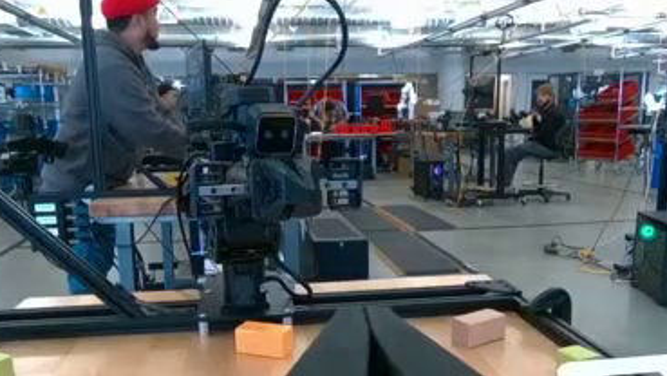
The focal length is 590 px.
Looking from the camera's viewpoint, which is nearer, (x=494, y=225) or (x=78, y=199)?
(x=78, y=199)

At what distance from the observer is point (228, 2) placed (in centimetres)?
506.3

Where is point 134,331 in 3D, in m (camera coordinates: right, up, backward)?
(-0.257, -0.186, -0.740)

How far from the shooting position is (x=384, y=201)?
17.555 ft

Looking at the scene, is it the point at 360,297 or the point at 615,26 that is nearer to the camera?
the point at 360,297

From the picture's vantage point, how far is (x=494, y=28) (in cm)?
544.2

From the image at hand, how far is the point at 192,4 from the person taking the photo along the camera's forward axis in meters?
5.05

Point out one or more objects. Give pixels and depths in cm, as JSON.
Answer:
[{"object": "person", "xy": [112, 94], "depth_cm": 201.6}]

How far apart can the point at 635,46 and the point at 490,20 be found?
1.37 metres

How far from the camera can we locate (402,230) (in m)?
4.47

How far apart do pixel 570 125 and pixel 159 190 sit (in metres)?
4.29

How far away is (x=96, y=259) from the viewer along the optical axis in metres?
2.10

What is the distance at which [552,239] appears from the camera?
4.26 metres

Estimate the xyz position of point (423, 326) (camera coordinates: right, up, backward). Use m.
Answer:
(0.116, -0.179, -0.751)

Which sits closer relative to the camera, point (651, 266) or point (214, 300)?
point (214, 300)

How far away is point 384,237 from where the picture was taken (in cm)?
419.4

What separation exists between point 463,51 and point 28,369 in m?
5.29

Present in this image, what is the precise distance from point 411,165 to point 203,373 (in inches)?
202.14
